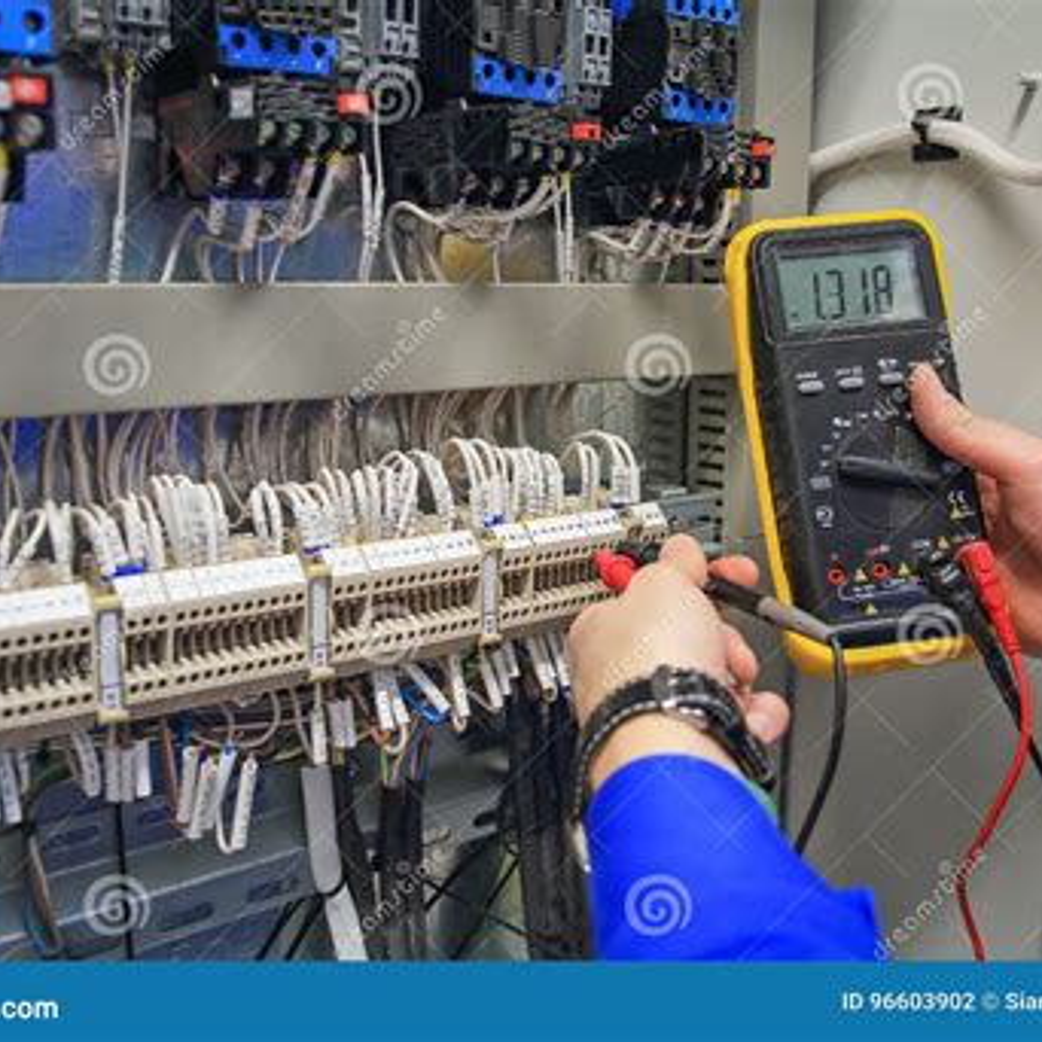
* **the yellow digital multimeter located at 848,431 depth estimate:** 70 cm.
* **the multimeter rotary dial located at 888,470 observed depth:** 70 cm.
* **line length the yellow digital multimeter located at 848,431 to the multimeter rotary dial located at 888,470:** 2 cm.
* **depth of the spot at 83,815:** 73 cm.
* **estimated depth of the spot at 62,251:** 68 cm.
